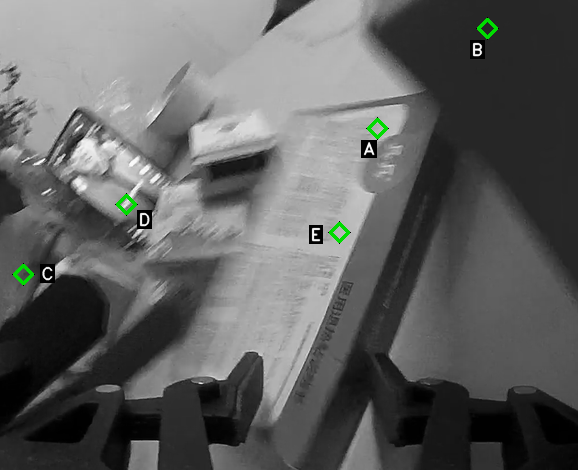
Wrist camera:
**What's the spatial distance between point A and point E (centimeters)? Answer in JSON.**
{"value_cm": 5.5}

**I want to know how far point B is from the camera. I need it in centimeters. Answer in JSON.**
{"value_cm": 4.5}

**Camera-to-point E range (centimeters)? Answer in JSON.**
{"value_cm": 18.7}

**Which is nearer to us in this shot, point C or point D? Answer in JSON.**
{"value": "point D"}

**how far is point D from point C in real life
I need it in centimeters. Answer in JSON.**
{"value_cm": 32.8}

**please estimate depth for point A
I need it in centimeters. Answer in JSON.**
{"value_cm": 19.8}

